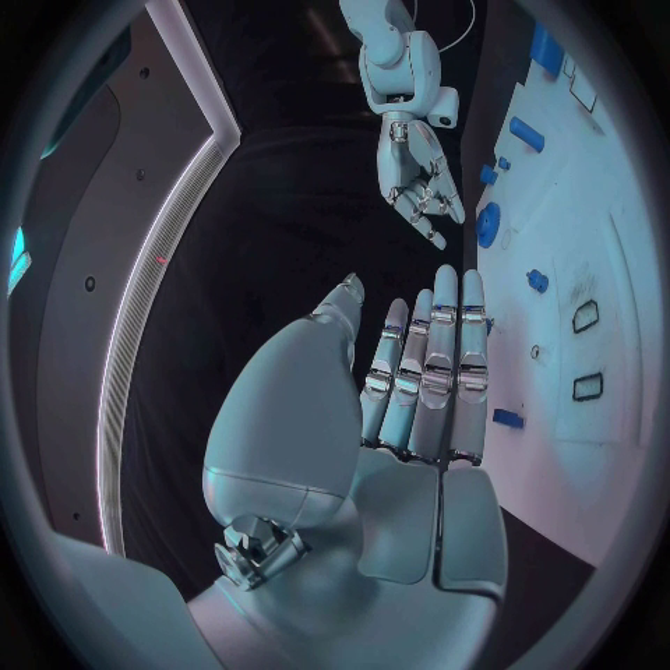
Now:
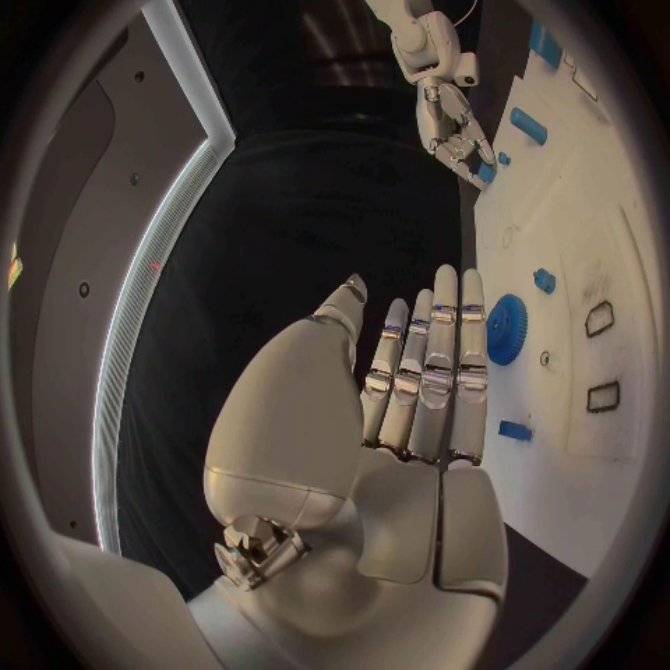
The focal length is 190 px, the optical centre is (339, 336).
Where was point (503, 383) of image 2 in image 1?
[497, 374]
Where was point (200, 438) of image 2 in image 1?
[204, 431]
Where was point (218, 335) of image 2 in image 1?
[223, 329]
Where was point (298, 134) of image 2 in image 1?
[302, 132]
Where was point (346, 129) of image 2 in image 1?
[351, 127]
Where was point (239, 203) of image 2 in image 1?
[244, 199]
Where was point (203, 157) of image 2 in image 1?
[208, 152]
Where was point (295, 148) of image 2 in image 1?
[299, 145]
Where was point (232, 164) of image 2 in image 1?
[237, 159]
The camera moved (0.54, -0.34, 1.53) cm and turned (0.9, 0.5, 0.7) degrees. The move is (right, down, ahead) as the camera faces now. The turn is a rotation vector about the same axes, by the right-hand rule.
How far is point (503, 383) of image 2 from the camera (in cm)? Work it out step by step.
Match in image 1: (497, 374)
Lens distortion: too large to triangulate
Estimated depth ≈ 15.2 cm
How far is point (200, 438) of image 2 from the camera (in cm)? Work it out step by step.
Match in image 1: (204, 431)
Lens distortion: too large to triangulate
Estimated depth ≈ 60.3 cm
